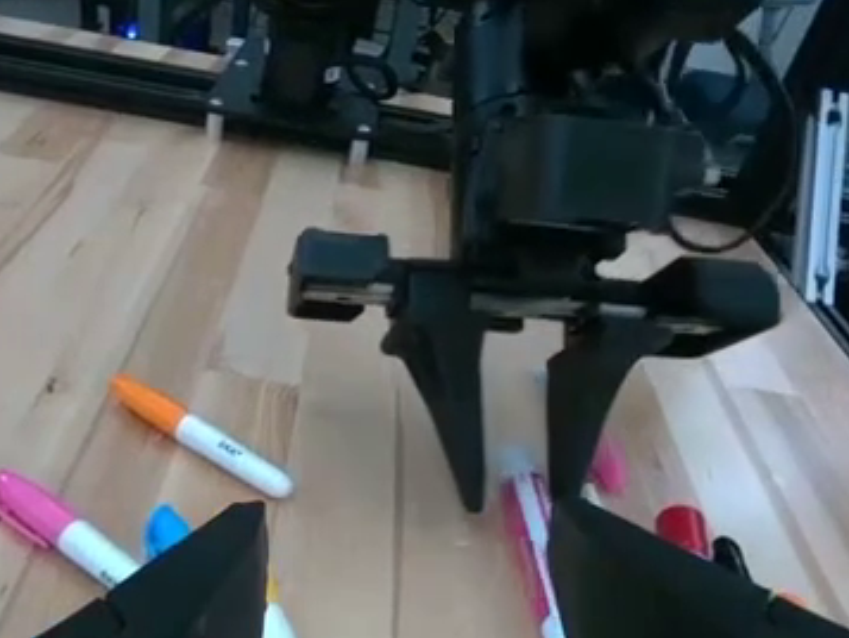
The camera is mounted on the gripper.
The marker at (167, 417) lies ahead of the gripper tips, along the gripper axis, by 18 cm.
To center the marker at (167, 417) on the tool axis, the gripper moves 8 cm left and 5 cm down.
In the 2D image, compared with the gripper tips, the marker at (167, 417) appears higher.
